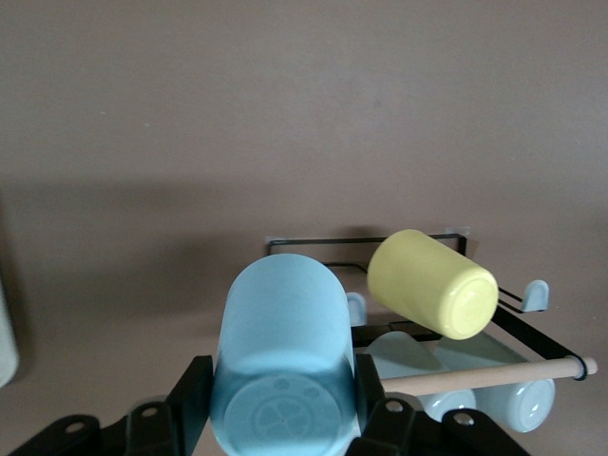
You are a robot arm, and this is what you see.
<question>What's the z-distance of the light blue cup at (282, 370) from the camera in millimeters?</question>
<answer>Approx. 130 millimeters</answer>
<question>If I drew a straight line from the light blue cup at (282, 370) to the spot at (79, 104), how long would it be in millimeters?</question>
<answer>Approx. 323 millimeters</answer>
<question>Let me know the depth of the spot at (393, 345). Use millimeters.</question>
<answer>Approx. 351 millimeters</answer>
<question>From the camera, how far is the spot at (361, 139) in millimeters?</question>
<answer>Approx. 389 millimeters</answer>
